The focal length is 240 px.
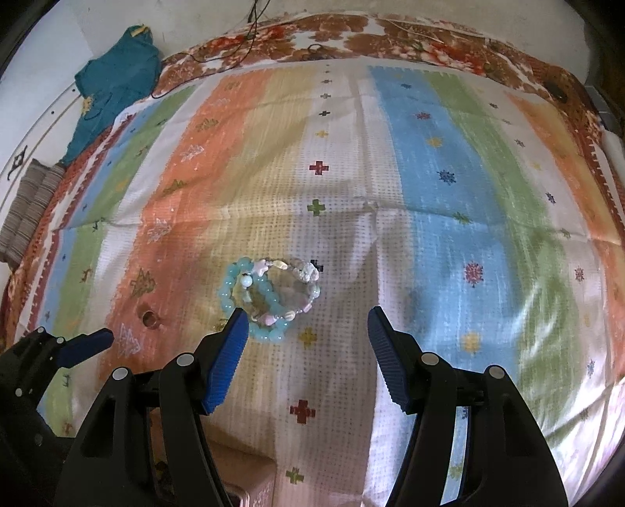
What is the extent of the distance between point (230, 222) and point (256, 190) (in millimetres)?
43

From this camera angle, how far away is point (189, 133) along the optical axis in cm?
31.8

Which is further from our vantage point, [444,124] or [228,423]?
[444,124]

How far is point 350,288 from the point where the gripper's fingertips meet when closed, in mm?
64

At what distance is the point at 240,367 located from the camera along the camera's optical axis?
172 mm

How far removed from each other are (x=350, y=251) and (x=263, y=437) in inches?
6.65

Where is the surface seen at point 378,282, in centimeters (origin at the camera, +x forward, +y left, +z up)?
(18.3, -5.2, -2.1)

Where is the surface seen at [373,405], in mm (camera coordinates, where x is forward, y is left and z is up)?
(139, -42, -104)

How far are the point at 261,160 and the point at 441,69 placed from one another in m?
0.480

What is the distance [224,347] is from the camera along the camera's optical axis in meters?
0.083

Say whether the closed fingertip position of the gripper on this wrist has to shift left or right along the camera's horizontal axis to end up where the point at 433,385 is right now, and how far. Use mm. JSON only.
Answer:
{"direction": "right", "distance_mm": 37}

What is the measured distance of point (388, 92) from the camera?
1.016 ft

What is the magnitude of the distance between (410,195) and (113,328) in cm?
34.6

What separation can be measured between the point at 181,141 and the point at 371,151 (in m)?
0.292

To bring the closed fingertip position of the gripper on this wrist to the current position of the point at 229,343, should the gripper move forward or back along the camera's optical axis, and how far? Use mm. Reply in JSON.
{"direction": "back", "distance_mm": 40}

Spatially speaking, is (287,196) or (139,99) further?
(139,99)

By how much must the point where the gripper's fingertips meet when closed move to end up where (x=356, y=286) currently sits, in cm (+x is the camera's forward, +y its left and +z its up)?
(5.6, -3.3, 1.2)

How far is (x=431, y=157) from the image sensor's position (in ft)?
0.778

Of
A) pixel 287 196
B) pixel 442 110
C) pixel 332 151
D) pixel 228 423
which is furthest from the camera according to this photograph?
pixel 442 110

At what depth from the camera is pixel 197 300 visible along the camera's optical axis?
7.92 inches

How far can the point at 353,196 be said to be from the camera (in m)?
0.218

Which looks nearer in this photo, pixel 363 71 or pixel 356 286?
pixel 356 286

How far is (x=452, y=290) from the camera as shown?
0.171 meters

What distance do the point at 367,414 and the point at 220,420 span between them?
0.117 meters

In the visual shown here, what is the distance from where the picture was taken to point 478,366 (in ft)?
0.472

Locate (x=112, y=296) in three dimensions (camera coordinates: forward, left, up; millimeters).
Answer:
(209, 236, -49)

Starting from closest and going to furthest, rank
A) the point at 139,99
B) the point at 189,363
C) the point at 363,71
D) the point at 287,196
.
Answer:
the point at 189,363
the point at 287,196
the point at 363,71
the point at 139,99
